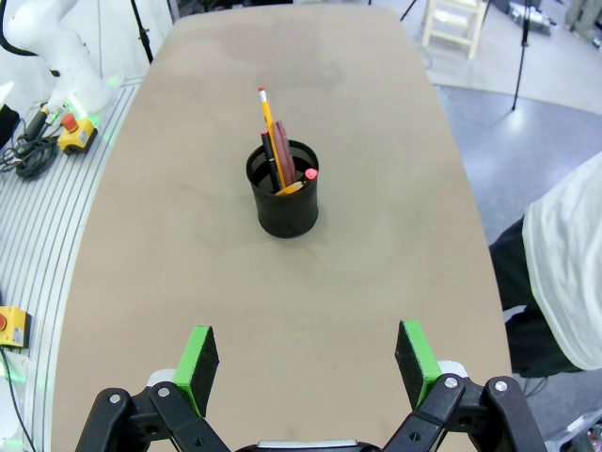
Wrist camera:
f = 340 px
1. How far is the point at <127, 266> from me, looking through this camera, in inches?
Approx. 17.0 inches
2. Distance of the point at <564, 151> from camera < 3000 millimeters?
Yep
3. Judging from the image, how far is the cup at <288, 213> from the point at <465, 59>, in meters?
Approx. 2.597 meters
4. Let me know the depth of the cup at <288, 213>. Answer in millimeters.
Approx. 396 millimeters
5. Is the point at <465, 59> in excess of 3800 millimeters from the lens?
Nope
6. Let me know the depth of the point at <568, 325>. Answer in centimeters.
Approx. 43.8 centimeters
